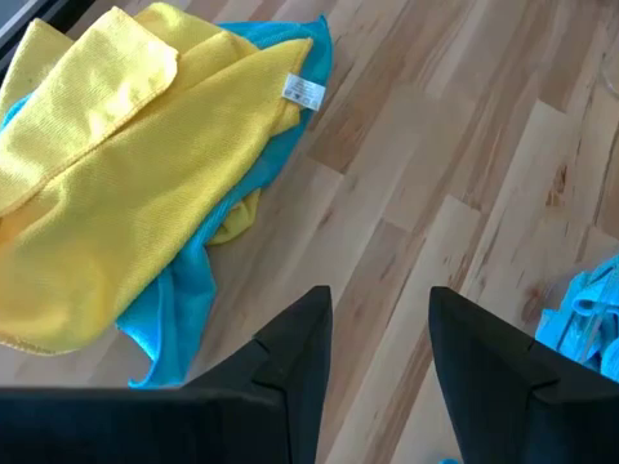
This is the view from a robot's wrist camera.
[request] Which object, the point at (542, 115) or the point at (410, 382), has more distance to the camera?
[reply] the point at (542, 115)
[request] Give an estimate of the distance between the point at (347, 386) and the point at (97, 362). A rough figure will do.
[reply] 18 cm
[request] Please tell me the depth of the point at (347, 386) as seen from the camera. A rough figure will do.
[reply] 32 cm
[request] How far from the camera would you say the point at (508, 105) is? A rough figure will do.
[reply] 40 cm
